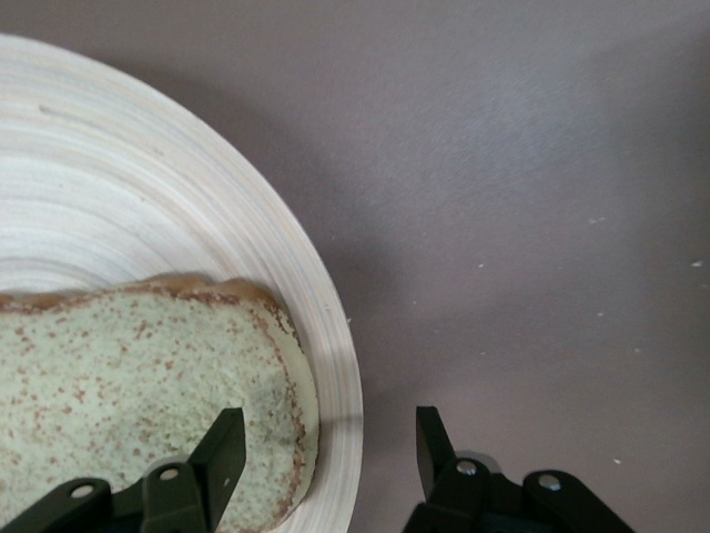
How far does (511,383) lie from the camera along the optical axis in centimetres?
21.3

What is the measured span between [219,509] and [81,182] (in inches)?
5.35

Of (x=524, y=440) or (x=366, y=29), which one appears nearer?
(x=366, y=29)

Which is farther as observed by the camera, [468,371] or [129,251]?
[468,371]

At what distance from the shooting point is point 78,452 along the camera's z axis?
0.178m

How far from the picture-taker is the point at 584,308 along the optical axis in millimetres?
210

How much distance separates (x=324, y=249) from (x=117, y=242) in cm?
9.0

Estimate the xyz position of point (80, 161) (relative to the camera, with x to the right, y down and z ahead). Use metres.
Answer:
(-0.110, -0.042, 0.169)

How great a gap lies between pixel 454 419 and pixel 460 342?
39mm

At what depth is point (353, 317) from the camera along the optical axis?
0.207 meters

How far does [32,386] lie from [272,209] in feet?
0.408

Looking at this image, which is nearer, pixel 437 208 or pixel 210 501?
pixel 210 501

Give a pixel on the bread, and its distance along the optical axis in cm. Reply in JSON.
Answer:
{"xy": [123, 366], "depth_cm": 17.1}

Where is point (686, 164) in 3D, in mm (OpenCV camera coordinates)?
(158, -50, 205)

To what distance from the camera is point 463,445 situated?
21.5cm

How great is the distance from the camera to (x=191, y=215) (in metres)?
0.172

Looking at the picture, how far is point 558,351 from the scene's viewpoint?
0.212m

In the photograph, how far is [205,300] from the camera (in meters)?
0.163
